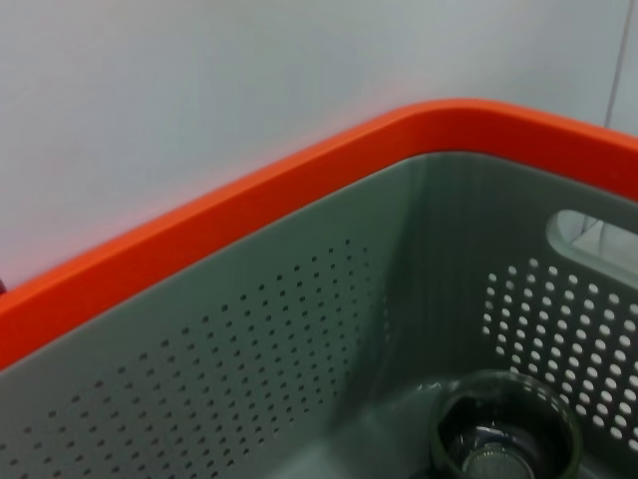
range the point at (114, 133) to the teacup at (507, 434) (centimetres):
26.7
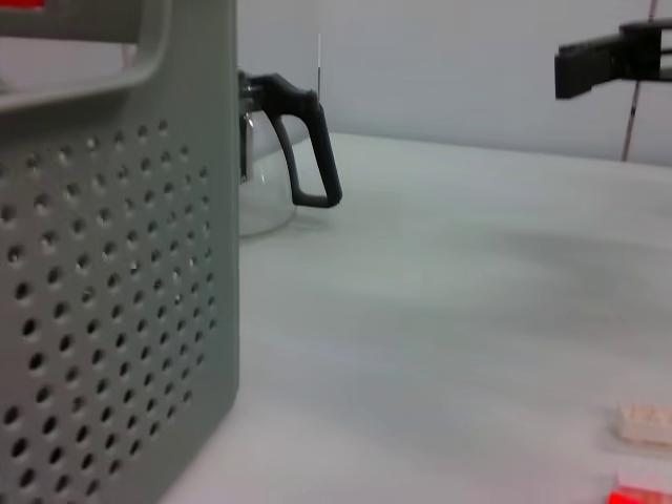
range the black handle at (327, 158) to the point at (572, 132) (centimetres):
40.5
